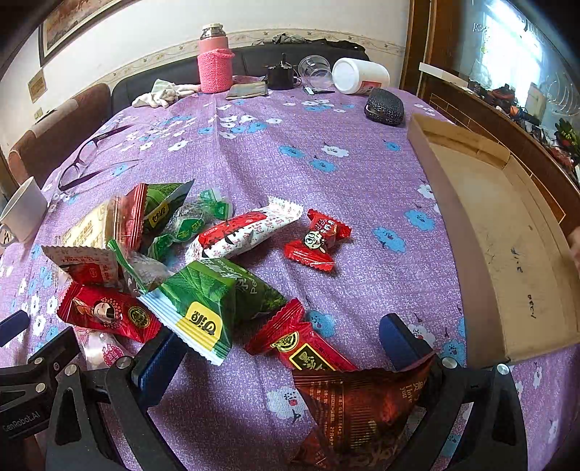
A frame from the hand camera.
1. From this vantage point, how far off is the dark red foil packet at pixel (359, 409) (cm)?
about 5.6 centimeters
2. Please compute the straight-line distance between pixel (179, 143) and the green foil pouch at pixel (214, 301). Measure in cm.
about 24.6 centimeters
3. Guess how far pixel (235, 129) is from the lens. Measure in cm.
about 24.5 centimeters
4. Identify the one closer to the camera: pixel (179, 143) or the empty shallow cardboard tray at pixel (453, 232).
the empty shallow cardboard tray at pixel (453, 232)
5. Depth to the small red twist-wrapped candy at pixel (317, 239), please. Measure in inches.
about 4.9 inches
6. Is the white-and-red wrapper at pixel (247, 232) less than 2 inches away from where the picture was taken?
nope
